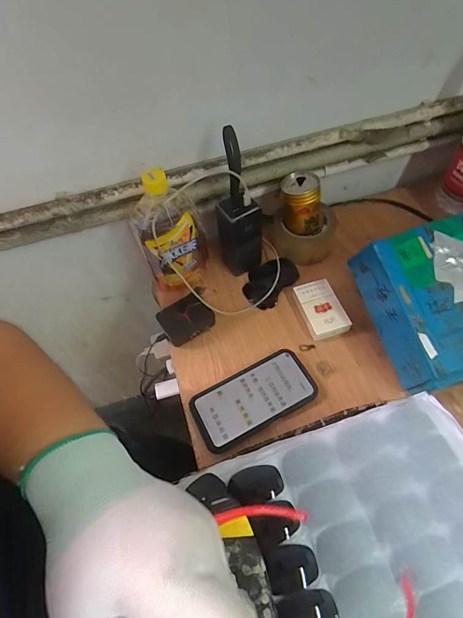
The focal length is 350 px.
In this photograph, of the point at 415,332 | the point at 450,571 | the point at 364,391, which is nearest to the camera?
the point at 450,571

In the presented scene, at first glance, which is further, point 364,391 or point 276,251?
point 276,251

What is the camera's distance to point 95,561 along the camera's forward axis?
164 millimetres

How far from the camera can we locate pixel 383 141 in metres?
0.577

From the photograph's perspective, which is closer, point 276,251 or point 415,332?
point 415,332

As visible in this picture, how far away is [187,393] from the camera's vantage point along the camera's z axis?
49.5 centimetres

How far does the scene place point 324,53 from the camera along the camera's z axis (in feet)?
1.468

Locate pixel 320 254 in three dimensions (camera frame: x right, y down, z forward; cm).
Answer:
(15.2, -9.3, 60.3)

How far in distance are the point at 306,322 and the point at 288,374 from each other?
0.090m

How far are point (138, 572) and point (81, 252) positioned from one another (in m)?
0.540

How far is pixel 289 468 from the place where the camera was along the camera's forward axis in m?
0.348

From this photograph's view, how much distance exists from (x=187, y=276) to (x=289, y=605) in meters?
0.420

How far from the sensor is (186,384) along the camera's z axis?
50.3 centimetres

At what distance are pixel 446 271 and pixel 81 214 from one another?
49.5cm

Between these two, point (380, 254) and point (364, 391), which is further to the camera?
point (364, 391)

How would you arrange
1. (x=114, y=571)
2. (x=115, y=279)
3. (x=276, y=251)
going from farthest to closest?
1. (x=115, y=279)
2. (x=276, y=251)
3. (x=114, y=571)

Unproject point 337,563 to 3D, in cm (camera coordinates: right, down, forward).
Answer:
(9.2, 22.0, 30.6)

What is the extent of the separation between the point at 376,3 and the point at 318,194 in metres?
0.224

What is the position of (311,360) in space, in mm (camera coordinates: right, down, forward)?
(116, 74, 513)

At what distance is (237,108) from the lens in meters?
0.474

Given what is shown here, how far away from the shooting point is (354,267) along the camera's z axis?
1.597 ft

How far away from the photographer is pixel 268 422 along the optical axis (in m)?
0.464

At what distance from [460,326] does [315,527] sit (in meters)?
0.279
